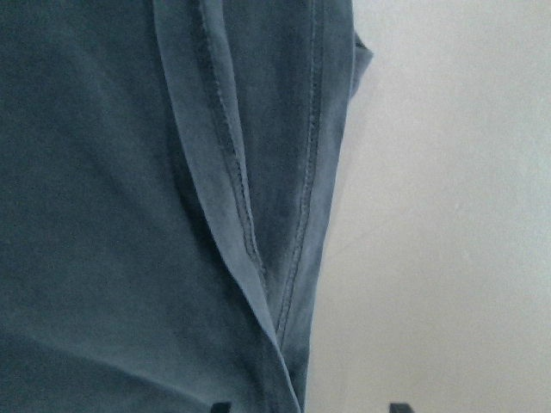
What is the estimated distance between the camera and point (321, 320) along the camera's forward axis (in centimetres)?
20.5

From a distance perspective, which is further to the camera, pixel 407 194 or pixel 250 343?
pixel 407 194

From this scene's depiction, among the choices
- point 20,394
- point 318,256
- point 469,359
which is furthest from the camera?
point 469,359

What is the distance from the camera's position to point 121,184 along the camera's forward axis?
0.550 ft

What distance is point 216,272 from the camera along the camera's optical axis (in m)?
0.181

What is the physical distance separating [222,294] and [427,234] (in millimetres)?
120

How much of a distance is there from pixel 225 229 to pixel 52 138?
0.079 metres

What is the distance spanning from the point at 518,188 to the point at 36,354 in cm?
26.8

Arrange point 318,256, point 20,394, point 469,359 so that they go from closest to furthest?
point 20,394, point 318,256, point 469,359

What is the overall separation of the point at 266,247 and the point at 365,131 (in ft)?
0.268

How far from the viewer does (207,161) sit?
175 mm

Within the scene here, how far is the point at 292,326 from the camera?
19.3 centimetres

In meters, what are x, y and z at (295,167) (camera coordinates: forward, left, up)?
(0.186, -0.009, 0.018)

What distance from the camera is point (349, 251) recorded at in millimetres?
209

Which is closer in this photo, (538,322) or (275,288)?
(275,288)

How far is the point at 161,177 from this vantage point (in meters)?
0.172

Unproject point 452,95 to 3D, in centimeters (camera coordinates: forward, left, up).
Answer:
(22.7, -10.0, 6.2)

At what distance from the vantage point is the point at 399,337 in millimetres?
220

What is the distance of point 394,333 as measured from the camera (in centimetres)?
21.9

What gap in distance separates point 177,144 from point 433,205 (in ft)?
0.472

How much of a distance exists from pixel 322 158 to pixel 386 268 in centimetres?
7.2

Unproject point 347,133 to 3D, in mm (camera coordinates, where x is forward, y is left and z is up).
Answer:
(207, -37, 37)

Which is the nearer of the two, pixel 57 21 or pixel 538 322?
pixel 57 21
